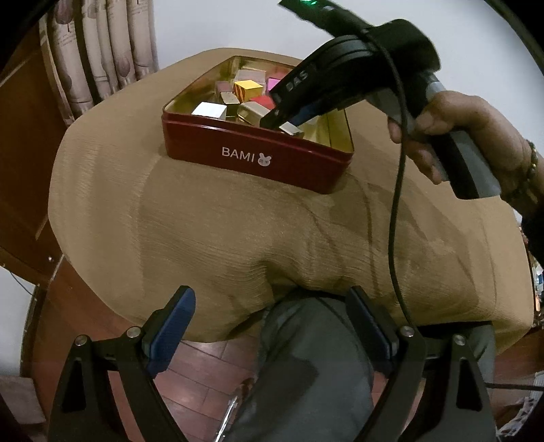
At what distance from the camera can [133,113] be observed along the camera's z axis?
217 millimetres

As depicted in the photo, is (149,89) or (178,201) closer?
(178,201)

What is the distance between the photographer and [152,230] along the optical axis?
172 millimetres

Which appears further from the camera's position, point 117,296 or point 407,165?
point 407,165

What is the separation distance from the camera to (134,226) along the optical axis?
175 mm

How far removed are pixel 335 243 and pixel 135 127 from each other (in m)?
0.275

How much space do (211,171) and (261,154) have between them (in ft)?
0.172

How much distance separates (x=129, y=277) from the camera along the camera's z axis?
195mm

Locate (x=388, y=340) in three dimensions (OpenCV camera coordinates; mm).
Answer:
(46, 42, 61)

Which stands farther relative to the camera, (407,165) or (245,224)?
(407,165)

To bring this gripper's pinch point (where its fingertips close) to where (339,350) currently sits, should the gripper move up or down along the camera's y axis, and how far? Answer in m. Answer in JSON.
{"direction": "down", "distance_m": 0.082}

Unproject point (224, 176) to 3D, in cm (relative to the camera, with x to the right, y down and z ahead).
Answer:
(-4.2, -5.1, 19.2)

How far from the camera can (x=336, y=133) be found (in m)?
0.218

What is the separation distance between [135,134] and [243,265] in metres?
0.207

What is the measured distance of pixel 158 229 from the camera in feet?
0.562

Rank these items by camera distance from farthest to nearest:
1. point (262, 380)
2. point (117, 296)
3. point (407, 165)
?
point (407, 165) > point (117, 296) > point (262, 380)

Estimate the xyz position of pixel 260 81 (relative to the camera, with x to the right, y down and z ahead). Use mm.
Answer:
(-12, -237, 269)

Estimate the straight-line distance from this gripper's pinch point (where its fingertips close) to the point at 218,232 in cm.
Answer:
6.7

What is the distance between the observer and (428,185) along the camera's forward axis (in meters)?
0.258

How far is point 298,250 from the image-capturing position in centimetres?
17.4

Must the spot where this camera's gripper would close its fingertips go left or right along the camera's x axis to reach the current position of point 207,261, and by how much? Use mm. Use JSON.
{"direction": "left", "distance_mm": 52}

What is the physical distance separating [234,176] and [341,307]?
0.173 metres

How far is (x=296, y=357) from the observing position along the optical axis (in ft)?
0.543

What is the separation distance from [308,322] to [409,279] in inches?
4.66

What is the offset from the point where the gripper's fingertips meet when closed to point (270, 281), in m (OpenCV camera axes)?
(0.002, 0.014, 0.062)

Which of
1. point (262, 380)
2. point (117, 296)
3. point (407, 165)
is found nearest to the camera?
point (262, 380)

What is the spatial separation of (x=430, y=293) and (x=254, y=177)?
24.0cm
